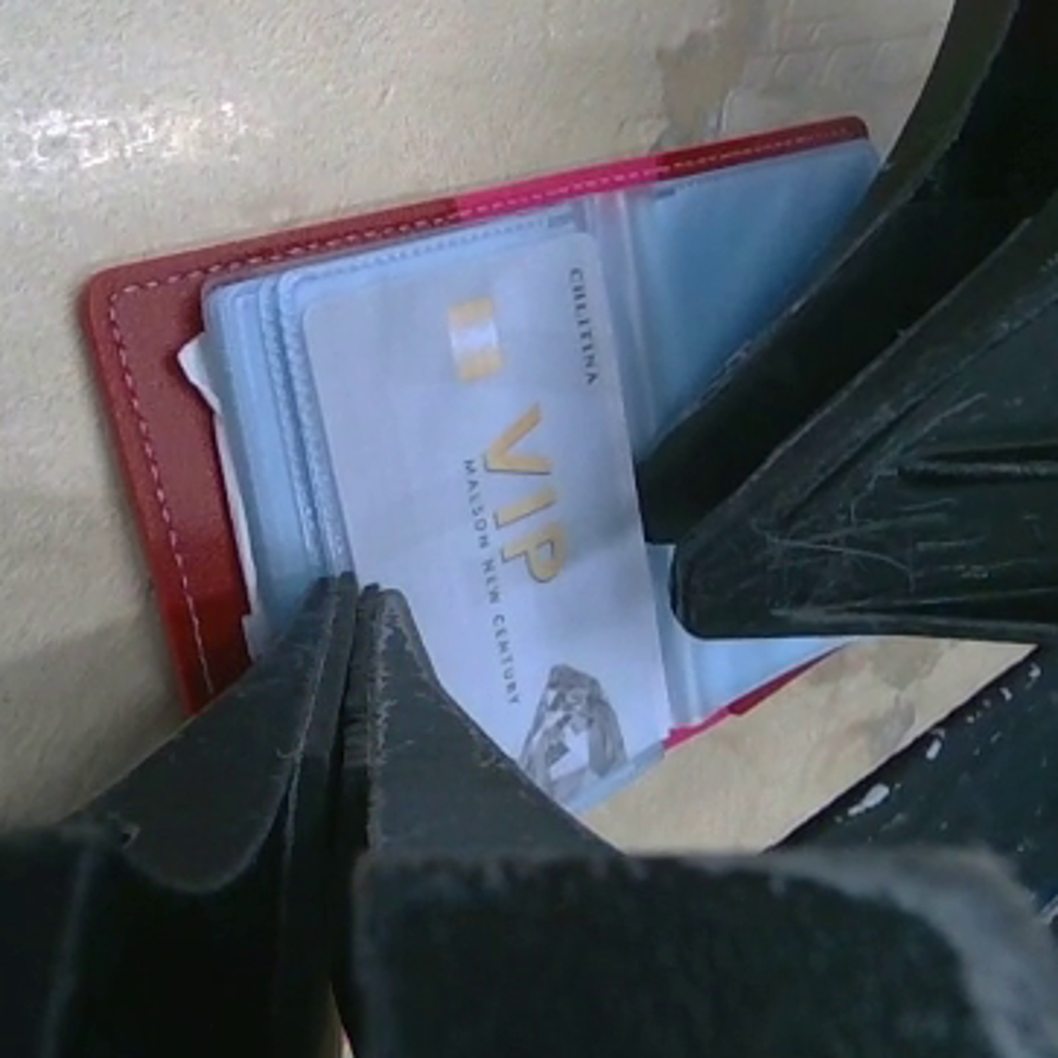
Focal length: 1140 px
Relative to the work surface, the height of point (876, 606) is 0.05 m.
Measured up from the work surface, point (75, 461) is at 0.00 m.
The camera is 0.14 m above the work surface.
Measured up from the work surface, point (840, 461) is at 0.05 m.
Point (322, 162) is 0.00 m above the work surface.
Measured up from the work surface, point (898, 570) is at 0.05 m.
